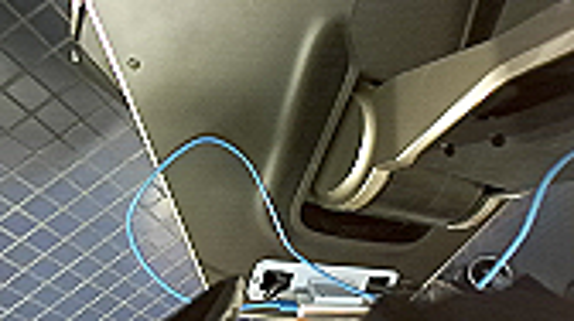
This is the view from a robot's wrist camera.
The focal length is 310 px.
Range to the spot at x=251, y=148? approximately 306 millimeters
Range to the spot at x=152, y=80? approximately 262 millimeters
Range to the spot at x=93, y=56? approximately 258 millimeters
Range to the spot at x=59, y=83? approximately 503 millimeters
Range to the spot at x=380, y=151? approximately 249 millimeters
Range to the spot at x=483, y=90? approximately 200 millimeters
